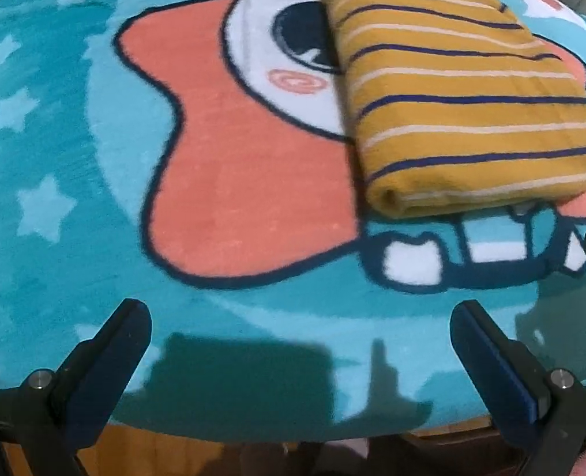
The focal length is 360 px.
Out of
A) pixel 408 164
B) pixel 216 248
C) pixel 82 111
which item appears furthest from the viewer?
pixel 82 111

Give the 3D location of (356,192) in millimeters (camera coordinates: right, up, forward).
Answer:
(39, 28, 217)

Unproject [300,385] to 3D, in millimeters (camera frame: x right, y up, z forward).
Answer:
(4, -80, 181)

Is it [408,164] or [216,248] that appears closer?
[408,164]

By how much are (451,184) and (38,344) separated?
0.264 m

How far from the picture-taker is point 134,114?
0.225m

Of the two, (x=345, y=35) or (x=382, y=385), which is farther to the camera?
(x=345, y=35)

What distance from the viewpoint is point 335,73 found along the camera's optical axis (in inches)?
9.66

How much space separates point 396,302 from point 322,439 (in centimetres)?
9.0

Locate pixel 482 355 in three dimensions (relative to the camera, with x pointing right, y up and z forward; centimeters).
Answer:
(5.2, -3.4, 8.5)

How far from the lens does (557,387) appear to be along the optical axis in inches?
2.39

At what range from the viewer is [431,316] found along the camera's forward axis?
7.71 inches

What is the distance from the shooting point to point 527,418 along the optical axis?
0.060m

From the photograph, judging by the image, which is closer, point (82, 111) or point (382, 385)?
point (382, 385)

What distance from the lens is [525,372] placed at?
0.222ft

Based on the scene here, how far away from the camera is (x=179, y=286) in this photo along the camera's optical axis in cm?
19.3

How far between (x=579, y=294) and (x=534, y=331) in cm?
5.9

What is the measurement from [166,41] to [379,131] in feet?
0.643

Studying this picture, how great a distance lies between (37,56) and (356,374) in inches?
14.83

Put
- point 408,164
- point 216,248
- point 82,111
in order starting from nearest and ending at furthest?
1. point 408,164
2. point 216,248
3. point 82,111

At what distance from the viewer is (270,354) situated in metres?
0.185

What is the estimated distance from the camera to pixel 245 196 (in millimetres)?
211

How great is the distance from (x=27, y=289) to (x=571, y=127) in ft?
1.283
